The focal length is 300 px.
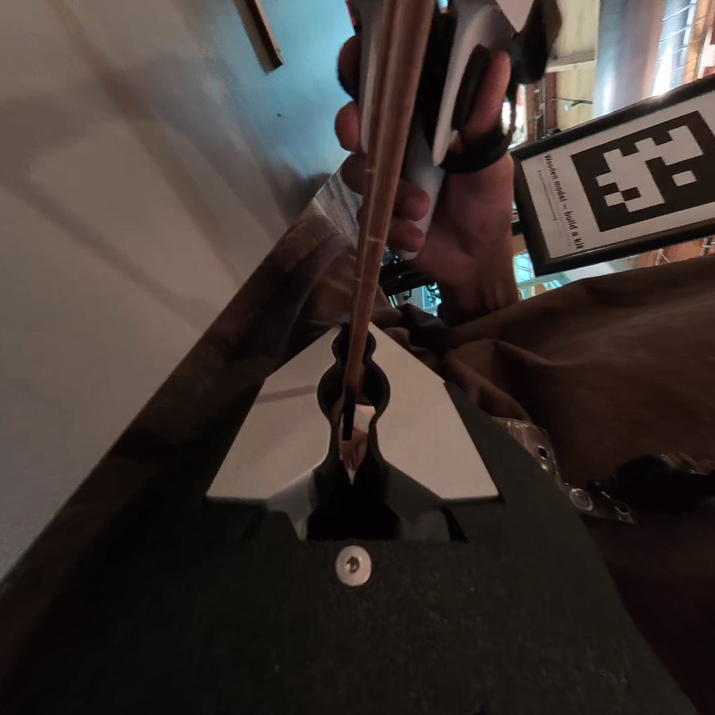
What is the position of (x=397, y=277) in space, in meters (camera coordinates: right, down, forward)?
(0.072, -0.145, 0.543)

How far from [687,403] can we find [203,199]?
225 mm

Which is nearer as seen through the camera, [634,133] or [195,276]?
[195,276]

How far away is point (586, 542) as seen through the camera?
5.7 cm

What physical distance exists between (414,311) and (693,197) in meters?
0.42

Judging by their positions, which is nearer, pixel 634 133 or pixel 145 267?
pixel 145 267

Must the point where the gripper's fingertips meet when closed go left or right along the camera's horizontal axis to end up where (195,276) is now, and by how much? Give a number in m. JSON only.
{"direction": "left", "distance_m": 0.037}

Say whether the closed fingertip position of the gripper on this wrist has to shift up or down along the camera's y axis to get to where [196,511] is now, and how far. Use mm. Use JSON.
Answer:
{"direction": "down", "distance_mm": 44}

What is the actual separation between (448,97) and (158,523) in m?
0.16

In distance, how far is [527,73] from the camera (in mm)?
141

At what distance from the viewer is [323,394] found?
0.299 ft

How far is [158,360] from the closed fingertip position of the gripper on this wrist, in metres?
0.10

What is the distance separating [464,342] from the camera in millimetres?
244

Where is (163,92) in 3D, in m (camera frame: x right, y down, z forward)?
(-0.046, -0.062, 0.071)

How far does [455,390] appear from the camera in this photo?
0.09 m

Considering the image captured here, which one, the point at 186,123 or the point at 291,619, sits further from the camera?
the point at 186,123

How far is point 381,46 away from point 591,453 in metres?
0.18

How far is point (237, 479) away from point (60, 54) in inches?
3.30

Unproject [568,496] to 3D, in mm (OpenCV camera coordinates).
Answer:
(101, 67, 144)

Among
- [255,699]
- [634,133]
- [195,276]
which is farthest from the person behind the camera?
[634,133]

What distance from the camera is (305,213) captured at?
0.455ft

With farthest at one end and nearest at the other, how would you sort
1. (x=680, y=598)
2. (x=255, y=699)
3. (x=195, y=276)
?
(x=680, y=598), (x=195, y=276), (x=255, y=699)

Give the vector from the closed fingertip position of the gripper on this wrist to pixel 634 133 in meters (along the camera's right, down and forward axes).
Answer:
(0.405, -0.314, 0.287)

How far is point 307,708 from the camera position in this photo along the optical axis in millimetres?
37

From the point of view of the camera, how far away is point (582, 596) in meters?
0.05

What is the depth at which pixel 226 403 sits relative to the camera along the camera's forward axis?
79mm

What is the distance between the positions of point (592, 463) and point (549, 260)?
0.38 metres
